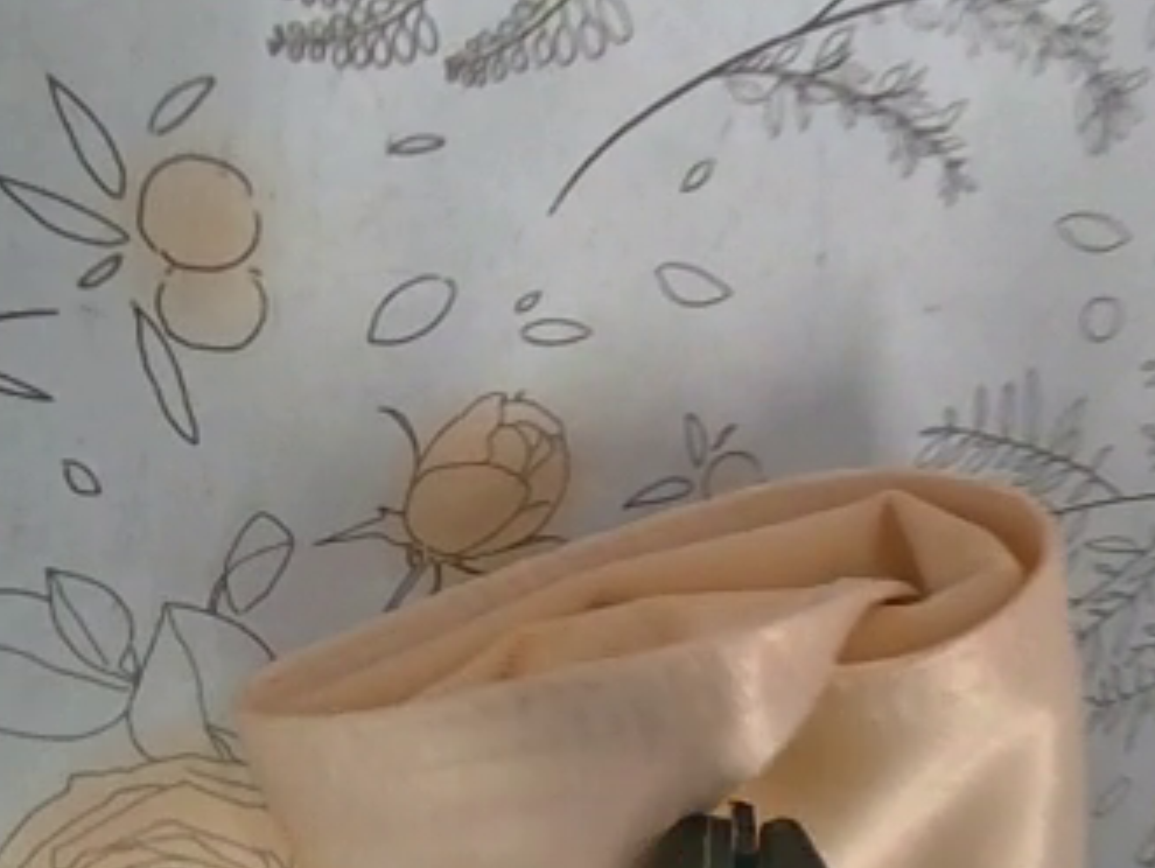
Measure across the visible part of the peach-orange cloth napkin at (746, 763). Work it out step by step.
Physical size ≈ 8.4 cm
Opposite edges: (253, 766), (1079, 762)
Size in the image = √((1079 − 253)² + (766 − 762)²) = 826 px
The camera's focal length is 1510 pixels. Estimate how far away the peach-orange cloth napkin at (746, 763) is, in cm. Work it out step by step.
Distance from the camera = focal length × physical size ÷ size in the image = 1510 × 8.4 ÷ 826 = 15.4 cm
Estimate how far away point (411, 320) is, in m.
0.15
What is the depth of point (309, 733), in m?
0.14
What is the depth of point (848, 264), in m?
0.17
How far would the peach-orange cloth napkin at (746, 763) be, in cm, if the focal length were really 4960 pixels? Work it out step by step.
Distance from the camera = focal length × physical size ÷ size in the image = 4960 × 8.4 ÷ 826 = 50.4 cm
